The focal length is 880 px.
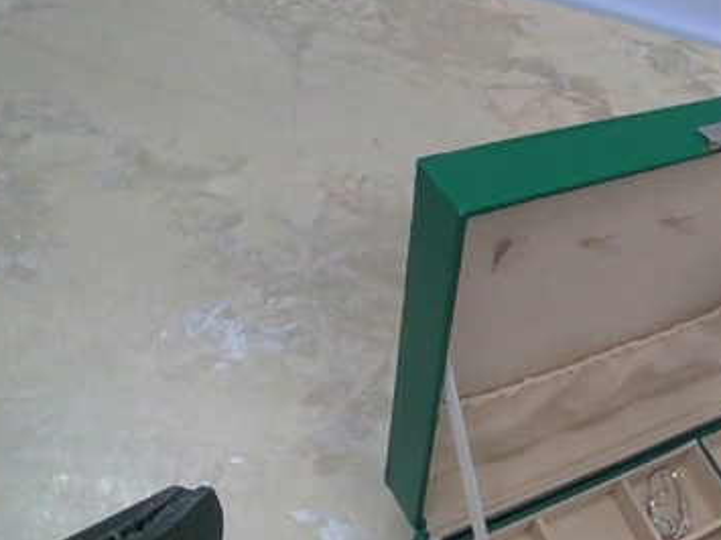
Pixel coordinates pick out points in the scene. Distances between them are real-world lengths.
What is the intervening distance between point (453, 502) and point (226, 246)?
0.208m

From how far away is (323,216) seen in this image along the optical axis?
52.9cm

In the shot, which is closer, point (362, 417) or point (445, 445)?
point (445, 445)

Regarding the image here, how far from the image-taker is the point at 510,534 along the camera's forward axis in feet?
1.236

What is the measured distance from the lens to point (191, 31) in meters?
0.600

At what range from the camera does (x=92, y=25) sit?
0.588 m

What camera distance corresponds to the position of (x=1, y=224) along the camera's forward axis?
494 mm

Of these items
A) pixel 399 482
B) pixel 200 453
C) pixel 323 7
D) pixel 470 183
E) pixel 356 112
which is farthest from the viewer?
pixel 323 7

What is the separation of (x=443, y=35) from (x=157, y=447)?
1.189ft

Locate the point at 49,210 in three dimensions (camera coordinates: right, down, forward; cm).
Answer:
(-16.1, -3.0, 50.4)

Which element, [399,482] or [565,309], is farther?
[399,482]

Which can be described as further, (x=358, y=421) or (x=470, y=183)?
(x=358, y=421)

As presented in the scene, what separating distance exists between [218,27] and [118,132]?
0.368ft

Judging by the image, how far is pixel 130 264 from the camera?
490 millimetres

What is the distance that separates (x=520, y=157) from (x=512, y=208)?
0.020m

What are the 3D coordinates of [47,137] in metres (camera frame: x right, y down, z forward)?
(-0.169, -0.072, 0.532)

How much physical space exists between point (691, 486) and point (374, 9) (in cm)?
40.5

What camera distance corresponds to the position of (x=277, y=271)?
1.646ft

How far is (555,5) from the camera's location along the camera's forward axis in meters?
0.687

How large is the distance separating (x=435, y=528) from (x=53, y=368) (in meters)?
0.206

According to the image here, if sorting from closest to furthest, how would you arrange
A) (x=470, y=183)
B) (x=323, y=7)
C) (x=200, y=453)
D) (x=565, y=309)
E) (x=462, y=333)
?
(x=470, y=183) → (x=462, y=333) → (x=565, y=309) → (x=200, y=453) → (x=323, y=7)

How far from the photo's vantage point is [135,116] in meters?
0.551

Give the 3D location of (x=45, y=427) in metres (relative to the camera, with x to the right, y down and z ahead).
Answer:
(-0.144, 0.075, 0.432)
